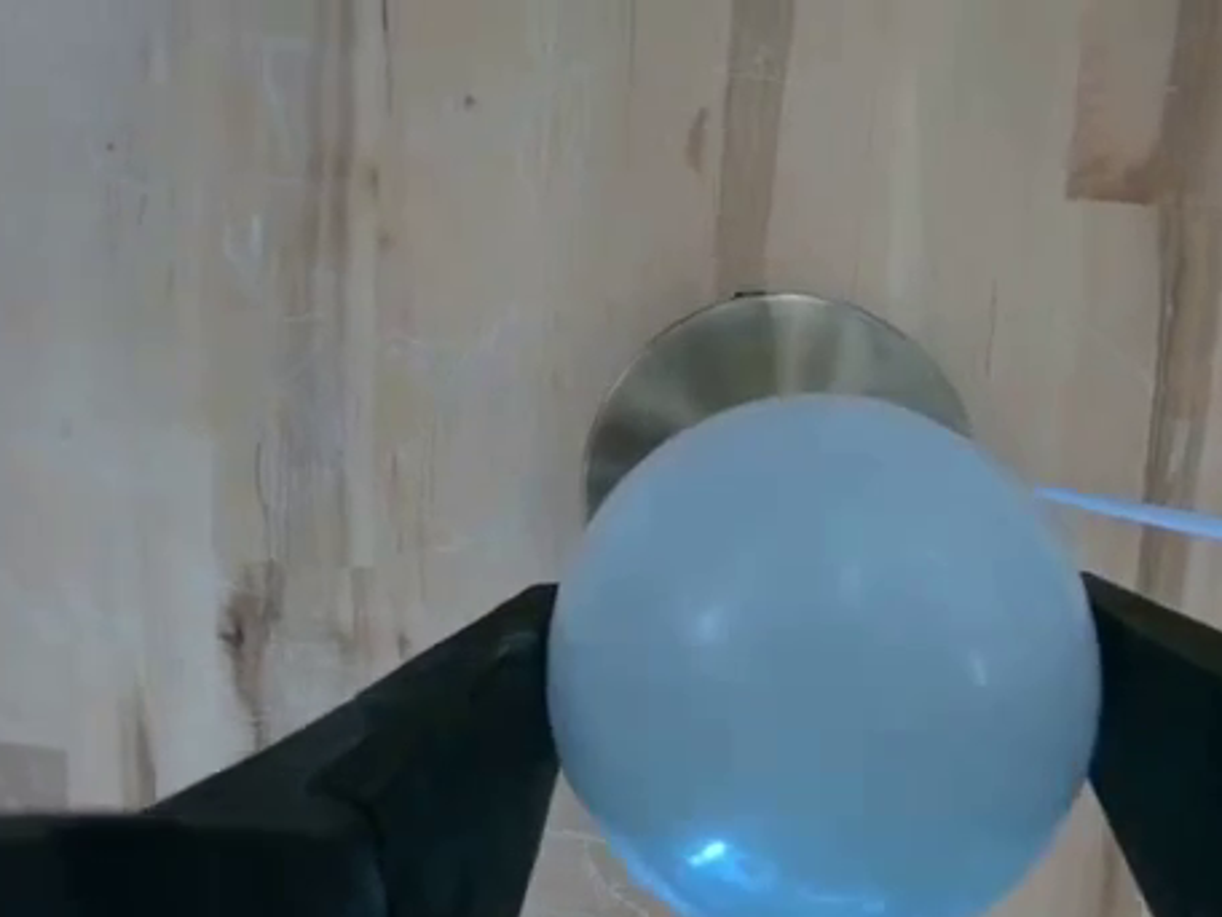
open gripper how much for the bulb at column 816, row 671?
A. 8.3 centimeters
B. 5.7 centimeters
B.
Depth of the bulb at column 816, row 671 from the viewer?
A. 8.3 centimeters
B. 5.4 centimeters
A.
